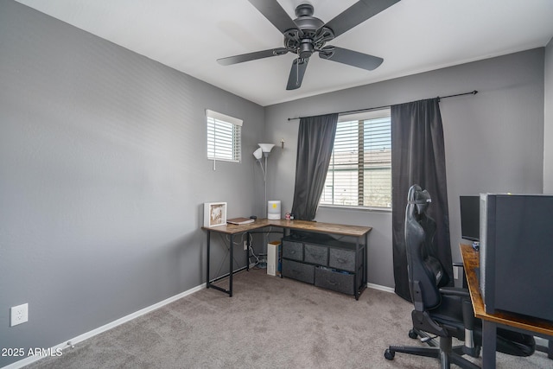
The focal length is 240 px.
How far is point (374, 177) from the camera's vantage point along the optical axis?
120 inches

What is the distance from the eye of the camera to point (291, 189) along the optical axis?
3660 millimetres

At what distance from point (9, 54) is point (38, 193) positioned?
97 centimetres

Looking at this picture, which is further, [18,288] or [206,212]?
[206,212]

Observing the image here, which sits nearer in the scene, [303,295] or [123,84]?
[123,84]

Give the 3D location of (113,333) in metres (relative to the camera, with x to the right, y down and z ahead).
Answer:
(-1.40, 1.28, 2.05)

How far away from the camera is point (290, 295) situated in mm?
2760

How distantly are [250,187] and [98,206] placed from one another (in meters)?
2.01

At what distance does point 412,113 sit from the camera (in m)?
2.66

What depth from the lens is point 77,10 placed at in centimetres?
176

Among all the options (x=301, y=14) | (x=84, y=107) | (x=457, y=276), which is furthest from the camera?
(x=457, y=276)

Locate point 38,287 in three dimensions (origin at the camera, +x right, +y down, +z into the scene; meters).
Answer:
(-1.76, 0.76, 1.76)

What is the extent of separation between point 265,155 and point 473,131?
2.50 metres

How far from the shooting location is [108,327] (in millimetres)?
2109

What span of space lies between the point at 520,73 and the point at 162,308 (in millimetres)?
4178

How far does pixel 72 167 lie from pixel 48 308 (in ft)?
3.59

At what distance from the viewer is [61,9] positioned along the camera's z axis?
1.75 m

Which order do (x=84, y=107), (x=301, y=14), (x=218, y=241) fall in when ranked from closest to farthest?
(x=301, y=14) → (x=84, y=107) → (x=218, y=241)

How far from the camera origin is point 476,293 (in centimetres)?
115

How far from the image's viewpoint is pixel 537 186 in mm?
2141

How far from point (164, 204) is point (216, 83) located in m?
1.64

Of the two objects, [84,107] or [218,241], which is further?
[218,241]

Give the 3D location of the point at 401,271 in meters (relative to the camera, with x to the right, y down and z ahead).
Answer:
(1.42, 0.99, 2.71)
